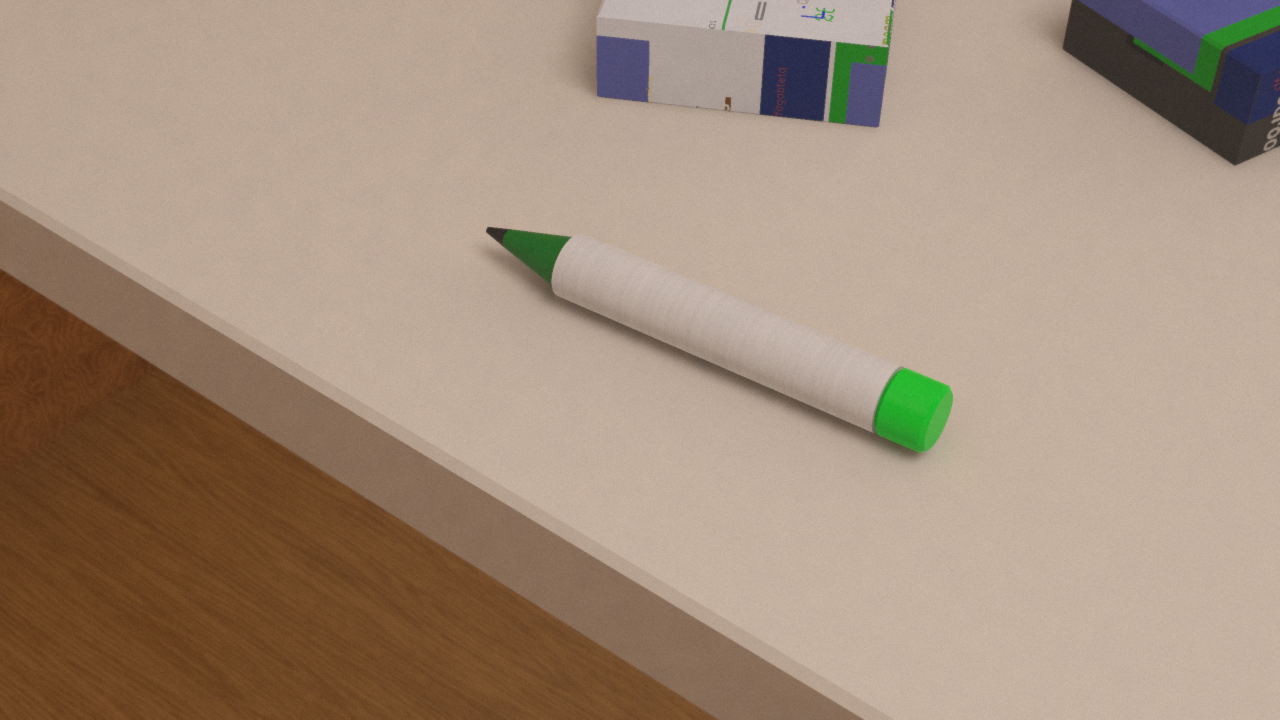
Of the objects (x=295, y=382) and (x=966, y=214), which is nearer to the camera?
(x=295, y=382)

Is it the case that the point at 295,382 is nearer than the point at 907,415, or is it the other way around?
the point at 907,415

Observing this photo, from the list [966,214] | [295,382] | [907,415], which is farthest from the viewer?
[966,214]

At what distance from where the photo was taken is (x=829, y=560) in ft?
1.160

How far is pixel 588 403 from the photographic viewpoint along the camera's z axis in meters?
0.386

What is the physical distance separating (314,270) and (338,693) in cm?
78.8

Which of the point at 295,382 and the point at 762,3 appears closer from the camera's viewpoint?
the point at 295,382

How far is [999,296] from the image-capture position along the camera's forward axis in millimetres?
414

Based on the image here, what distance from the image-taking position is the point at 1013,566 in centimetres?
35.3

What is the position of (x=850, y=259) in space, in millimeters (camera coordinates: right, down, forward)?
(49, -23, 423)

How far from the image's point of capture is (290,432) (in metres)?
0.409

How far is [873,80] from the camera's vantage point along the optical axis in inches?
17.84

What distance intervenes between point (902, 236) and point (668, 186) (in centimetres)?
5.8

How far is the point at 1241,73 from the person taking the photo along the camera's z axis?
0.439m

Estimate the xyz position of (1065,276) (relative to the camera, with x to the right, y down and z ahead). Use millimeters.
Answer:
(99, -19, 420)

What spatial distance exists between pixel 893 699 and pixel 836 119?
0.182m

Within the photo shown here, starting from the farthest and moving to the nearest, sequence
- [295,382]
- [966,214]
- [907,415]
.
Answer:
[966,214] > [295,382] > [907,415]

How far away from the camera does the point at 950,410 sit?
377 mm

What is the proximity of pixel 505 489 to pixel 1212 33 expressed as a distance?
0.703 feet

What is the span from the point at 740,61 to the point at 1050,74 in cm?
8.8

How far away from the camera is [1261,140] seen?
0.451 m

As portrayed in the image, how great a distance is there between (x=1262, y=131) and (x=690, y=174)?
14.2cm

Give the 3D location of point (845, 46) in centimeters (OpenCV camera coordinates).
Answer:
(5.1, -7.8, 44.8)
